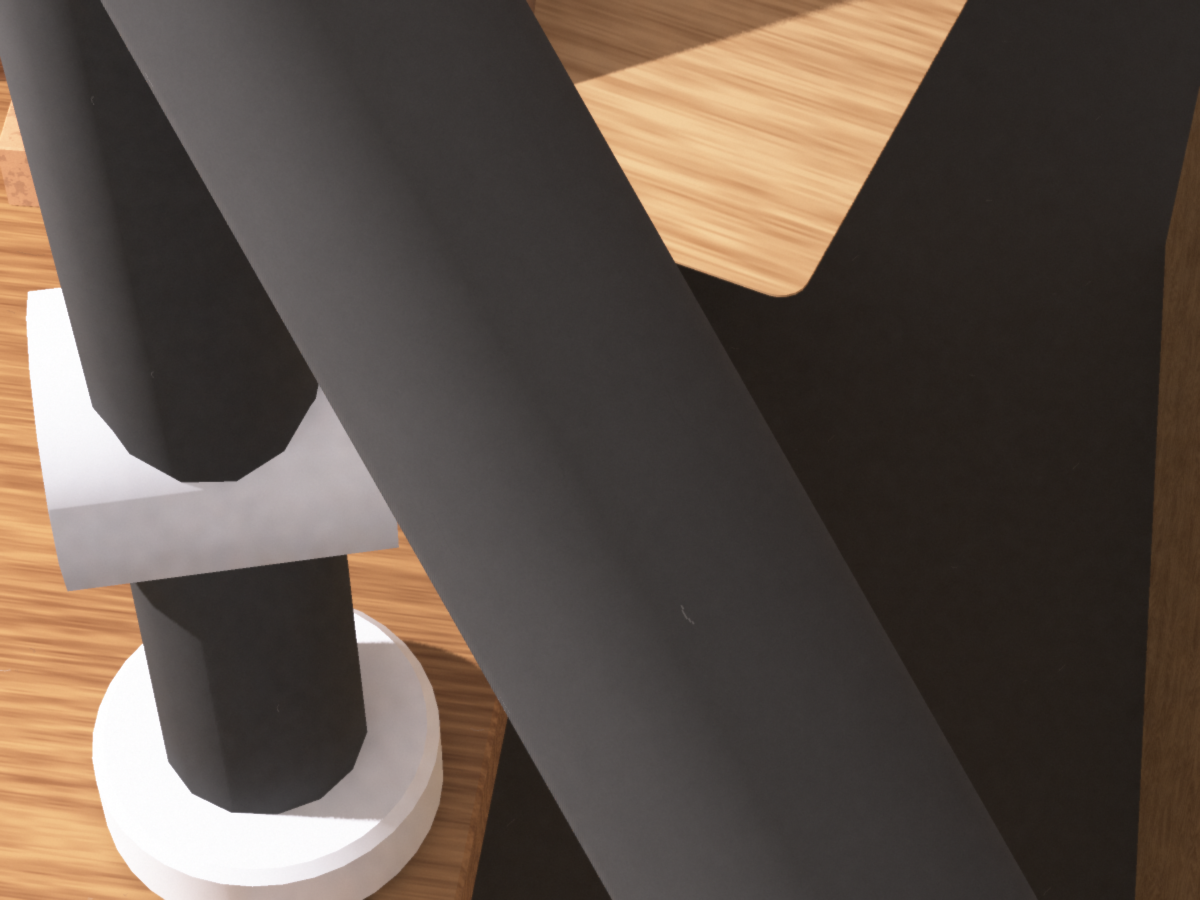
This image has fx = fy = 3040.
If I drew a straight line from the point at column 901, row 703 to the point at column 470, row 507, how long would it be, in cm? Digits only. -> 8.5
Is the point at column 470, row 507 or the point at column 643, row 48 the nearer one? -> point at column 470, row 507
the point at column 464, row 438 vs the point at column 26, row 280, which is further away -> point at column 26, row 280
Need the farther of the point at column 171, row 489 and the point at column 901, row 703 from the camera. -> point at column 171, row 489
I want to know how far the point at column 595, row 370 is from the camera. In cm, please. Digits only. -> 52.9
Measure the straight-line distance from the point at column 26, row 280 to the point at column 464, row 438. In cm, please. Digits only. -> 68.8
